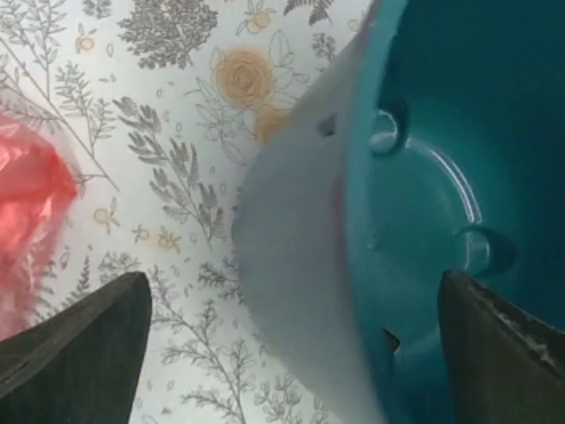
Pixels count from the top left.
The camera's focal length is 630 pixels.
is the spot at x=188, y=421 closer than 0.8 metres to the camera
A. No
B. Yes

B

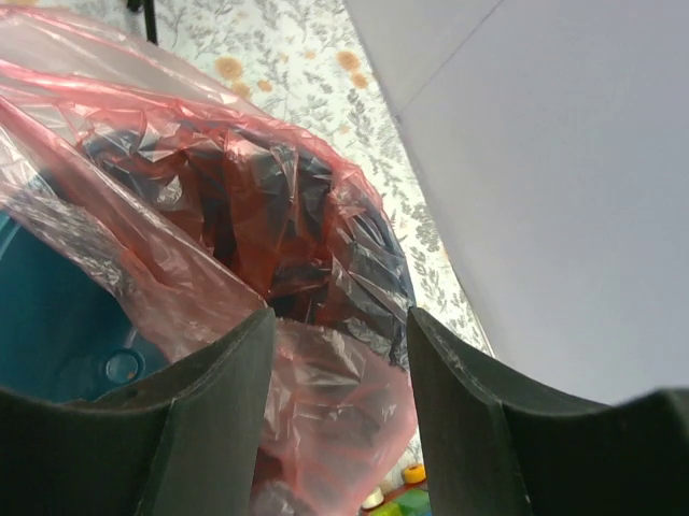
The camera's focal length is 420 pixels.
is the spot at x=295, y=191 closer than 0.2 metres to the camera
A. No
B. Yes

A

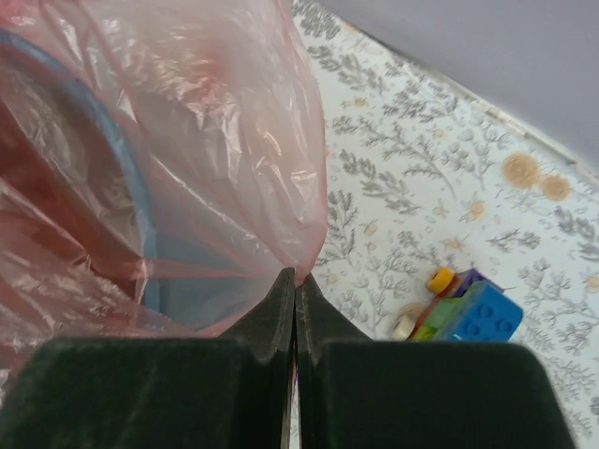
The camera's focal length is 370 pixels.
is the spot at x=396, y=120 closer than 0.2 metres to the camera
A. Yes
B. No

B

